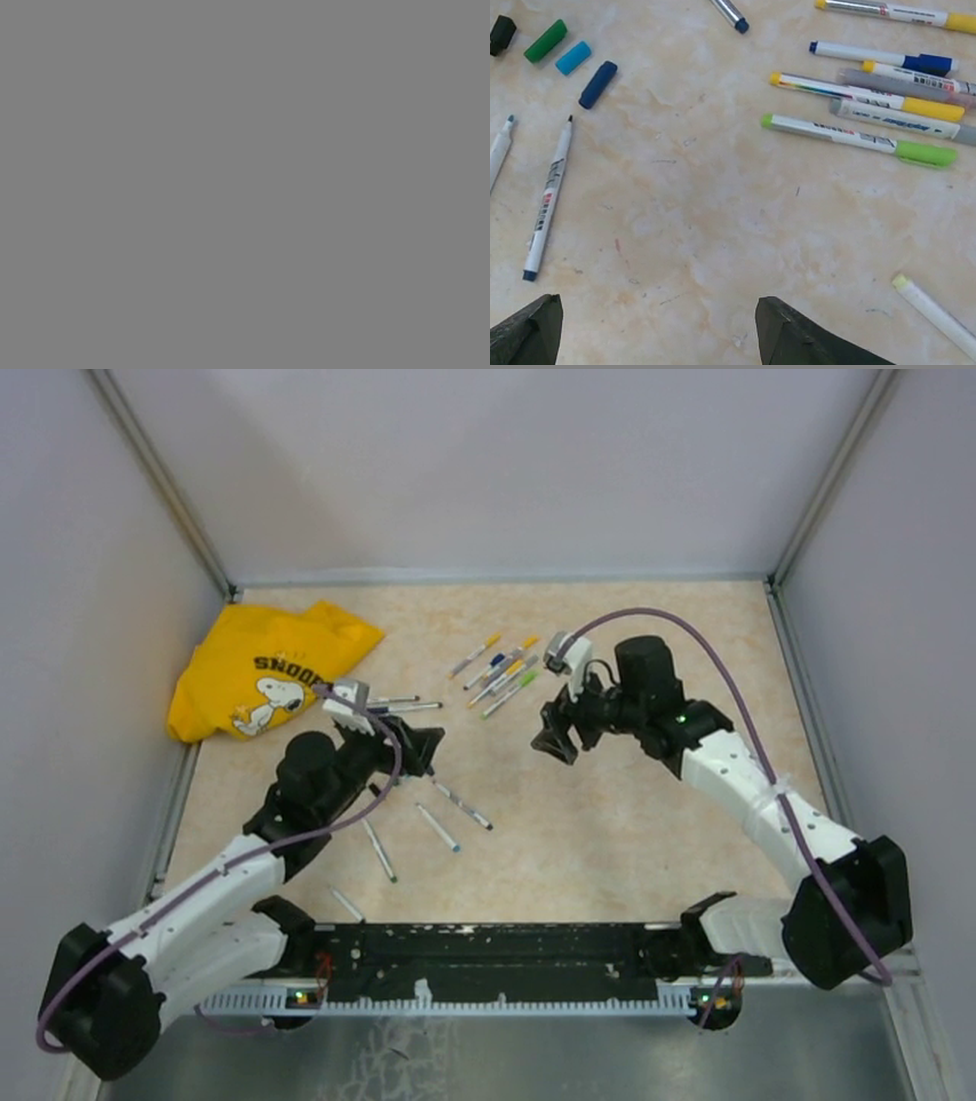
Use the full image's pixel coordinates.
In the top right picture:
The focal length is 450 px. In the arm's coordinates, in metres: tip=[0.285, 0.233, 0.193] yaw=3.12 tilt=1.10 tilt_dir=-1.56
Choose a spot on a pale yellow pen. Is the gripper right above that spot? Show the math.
Pale yellow pen: pixel (957, 335)
Going straight down, the gripper lands at: (679, 326)
Offset right in the picture: about 0.193 m
Offset up in the picture: about -0.008 m
Picture right, in the arm's axes = (cos(yaw), sin(yaw)) = (cos(3.12), sin(3.12)) = (-1.000, 0.022)
Picture up, in the arm's axes = (-sin(yaw), cos(yaw)) = (-0.022, -1.000)
Move = offset right * picture right + offset up * picture up = 0.193 * (-1.000, 0.022) + (-0.008) * (-0.022, -1.000) = (-0.193, 0.012) m
Goal = tip + move = (0.285, 0.233) + (-0.193, 0.012) = (0.092, 0.245) m
Length of the move = sqrt((-0.193)^2 + 0.012^2) = 0.193 m
Lined up (within 0.02 m)? 0.193 >= 0.02, so no
